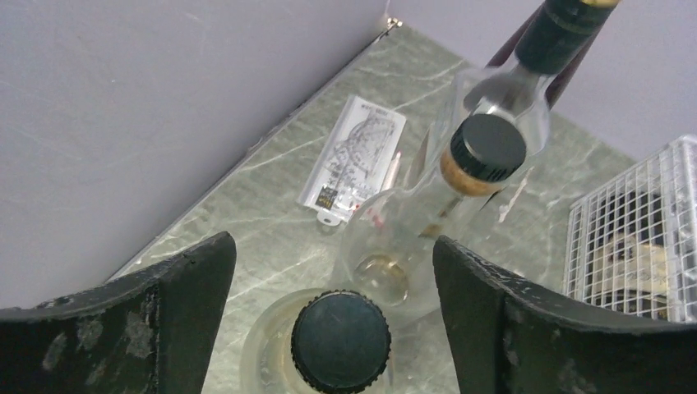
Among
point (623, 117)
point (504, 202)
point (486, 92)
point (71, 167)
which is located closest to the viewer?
point (486, 92)

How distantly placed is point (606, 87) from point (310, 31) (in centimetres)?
39.1

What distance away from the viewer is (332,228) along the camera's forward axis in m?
0.386

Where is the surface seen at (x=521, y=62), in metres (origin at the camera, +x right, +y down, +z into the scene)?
(0.097, -0.076, 0.196)

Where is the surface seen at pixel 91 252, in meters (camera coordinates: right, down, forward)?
(-0.229, 0.048, 0.315)

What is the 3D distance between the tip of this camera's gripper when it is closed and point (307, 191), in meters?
0.258

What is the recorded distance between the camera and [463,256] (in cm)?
11.4

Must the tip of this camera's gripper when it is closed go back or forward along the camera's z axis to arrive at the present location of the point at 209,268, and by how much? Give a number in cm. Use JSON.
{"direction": "back", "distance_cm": 3.0}

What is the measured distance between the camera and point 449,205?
0.165 metres

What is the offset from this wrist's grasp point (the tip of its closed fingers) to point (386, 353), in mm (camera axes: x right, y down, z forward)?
(17, 25, -52)

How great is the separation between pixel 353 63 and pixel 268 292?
342 millimetres

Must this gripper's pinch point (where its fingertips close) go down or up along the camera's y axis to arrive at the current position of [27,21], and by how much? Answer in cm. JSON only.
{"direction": "up", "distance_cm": 10.9}

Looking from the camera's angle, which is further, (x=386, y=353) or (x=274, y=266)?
(x=274, y=266)

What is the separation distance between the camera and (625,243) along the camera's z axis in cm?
32.5

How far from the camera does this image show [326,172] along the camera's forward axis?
0.416 m

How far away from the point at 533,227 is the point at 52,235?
475mm

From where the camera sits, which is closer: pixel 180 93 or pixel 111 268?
pixel 180 93

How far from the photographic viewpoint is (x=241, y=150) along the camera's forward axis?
1.418 ft

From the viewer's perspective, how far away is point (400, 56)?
1.731 ft

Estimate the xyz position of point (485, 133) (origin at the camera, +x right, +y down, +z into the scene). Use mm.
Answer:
(54, -26, 139)

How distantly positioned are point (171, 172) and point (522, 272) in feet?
1.266

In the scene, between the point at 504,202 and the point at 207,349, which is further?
the point at 504,202

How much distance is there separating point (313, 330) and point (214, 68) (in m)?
0.287

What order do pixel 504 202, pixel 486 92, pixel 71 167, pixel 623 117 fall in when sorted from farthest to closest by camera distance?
pixel 623 117 > pixel 504 202 > pixel 71 167 > pixel 486 92

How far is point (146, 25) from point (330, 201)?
9.17 inches

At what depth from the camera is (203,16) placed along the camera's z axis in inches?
10.67

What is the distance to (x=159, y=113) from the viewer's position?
29.2 cm
